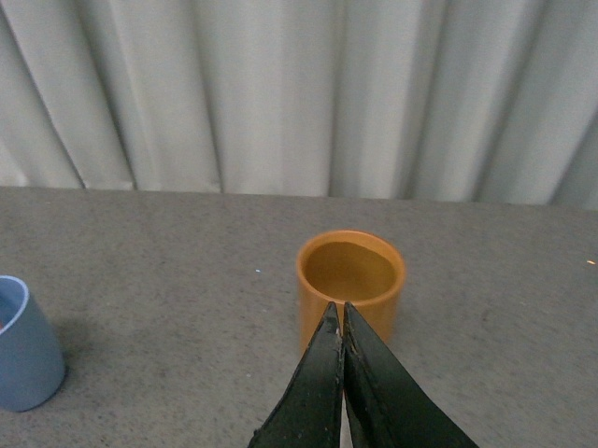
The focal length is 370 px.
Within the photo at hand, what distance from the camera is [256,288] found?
436mm

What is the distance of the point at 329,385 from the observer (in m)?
0.070

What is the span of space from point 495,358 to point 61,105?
60.8 cm

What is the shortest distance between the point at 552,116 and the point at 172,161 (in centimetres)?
55.5

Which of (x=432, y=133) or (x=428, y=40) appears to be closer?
(x=428, y=40)

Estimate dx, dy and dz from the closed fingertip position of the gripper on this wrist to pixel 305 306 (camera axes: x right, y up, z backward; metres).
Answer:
(-0.004, -0.037, -0.185)

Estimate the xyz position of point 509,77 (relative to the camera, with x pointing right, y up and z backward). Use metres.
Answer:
(0.276, 0.199, -0.484)

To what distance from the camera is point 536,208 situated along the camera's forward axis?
566 millimetres

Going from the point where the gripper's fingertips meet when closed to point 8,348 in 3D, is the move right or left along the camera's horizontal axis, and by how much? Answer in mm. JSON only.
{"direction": "left", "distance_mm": 226}

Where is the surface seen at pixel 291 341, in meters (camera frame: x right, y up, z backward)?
(-0.008, -0.115, -0.379)

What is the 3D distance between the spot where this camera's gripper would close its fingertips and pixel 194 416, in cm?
27.8

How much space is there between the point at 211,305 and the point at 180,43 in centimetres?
31.9

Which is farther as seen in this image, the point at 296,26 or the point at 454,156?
the point at 454,156

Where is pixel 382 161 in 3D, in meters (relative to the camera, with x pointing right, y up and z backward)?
(0.125, 0.101, -0.560)

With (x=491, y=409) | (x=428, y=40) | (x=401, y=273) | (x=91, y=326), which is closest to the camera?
(x=401, y=273)

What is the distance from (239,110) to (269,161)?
84 millimetres

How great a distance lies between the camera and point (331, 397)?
0.219ft

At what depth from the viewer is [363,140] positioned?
1.834 ft

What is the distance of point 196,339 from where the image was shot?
0.381 meters

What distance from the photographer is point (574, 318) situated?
40.2 centimetres

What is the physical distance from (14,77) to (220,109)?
0.888ft

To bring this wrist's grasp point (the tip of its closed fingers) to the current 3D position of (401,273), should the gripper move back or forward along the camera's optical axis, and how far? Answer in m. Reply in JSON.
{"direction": "forward", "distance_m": 0.176}

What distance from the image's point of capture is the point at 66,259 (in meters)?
0.476

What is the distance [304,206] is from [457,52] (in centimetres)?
29.6

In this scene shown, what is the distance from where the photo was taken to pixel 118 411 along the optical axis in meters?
0.324

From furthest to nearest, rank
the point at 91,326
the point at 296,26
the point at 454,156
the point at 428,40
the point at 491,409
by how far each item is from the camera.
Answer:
the point at 454,156 → the point at 428,40 → the point at 296,26 → the point at 91,326 → the point at 491,409
